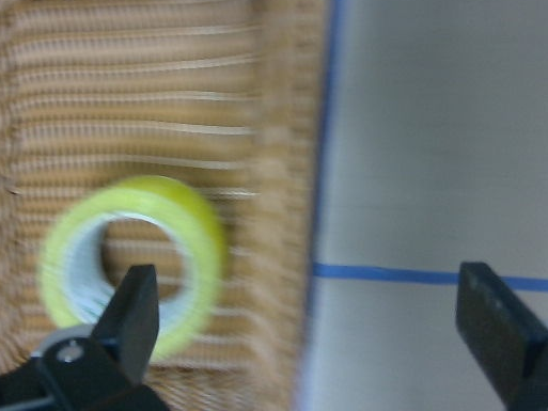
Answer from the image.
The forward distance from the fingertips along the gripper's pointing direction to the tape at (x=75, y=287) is 149 millimetres.
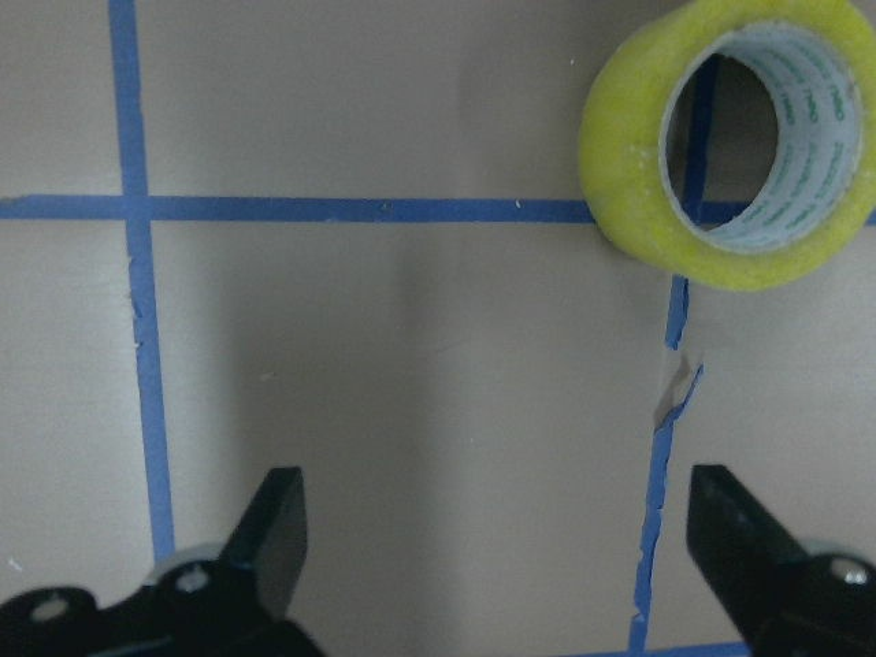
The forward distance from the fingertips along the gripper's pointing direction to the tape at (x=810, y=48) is 105 millimetres.
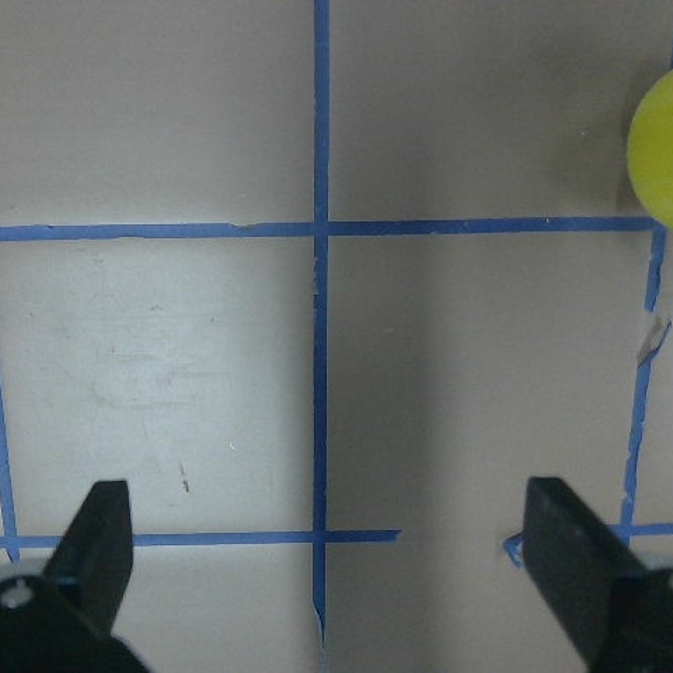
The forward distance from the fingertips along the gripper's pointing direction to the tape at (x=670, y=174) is 250 millimetres.
